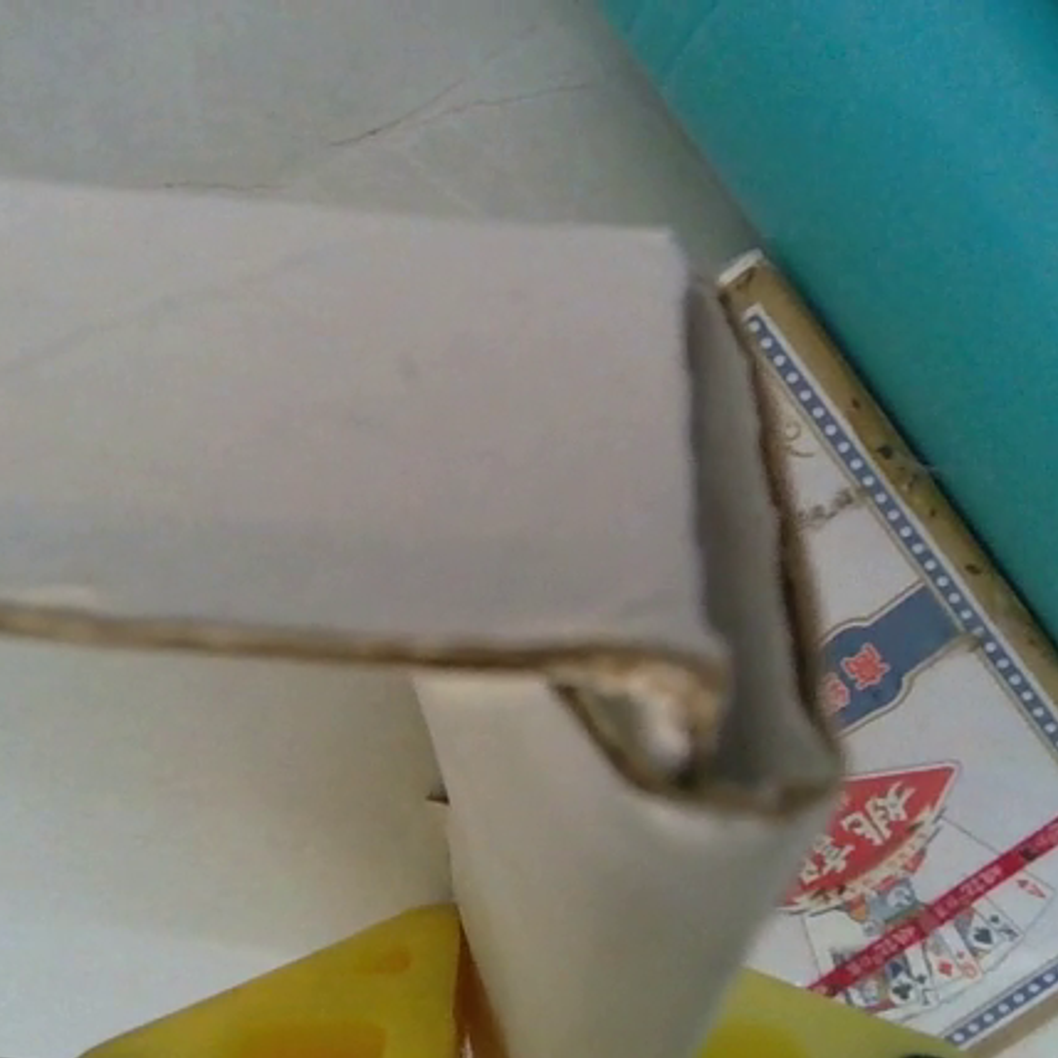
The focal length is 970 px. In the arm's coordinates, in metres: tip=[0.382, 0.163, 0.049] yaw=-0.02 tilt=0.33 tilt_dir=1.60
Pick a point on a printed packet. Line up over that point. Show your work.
Printed packet: at (930, 767)
Where the gripper would land: (516, 831)
Error right in the image ~ 0.045 m
Error up in the image ~ 0.014 m
Image right, in the arm's axes = (cos(yaw), sin(yaw)) = (cos(-0.02), sin(-0.02)) = (1.000, -0.020)
Image up, in the arm's axes = (-sin(yaw), cos(yaw)) = (0.020, 1.000)
Move = error right * image right + error up * image up = 0.045 * (1.000, -0.020) + 0.014 * (0.020, 1.000) = (0.045, 0.013) m
Target = tip + move = (0.382, 0.163) + (0.045, 0.013) = (0.427, 0.176) m
Distance to move = sqrt(0.045**2 + 0.013**2) = 0.047 m
Lined up already (within 0.02 m)? 0.047 >= 0.02, so no
